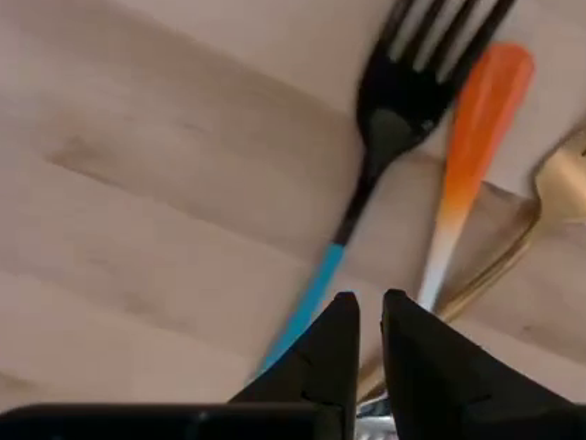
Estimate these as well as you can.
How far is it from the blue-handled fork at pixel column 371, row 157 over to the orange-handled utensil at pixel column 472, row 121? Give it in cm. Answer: 3
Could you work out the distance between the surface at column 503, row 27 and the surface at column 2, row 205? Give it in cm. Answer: 15
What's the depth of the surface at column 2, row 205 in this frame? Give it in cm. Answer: 15
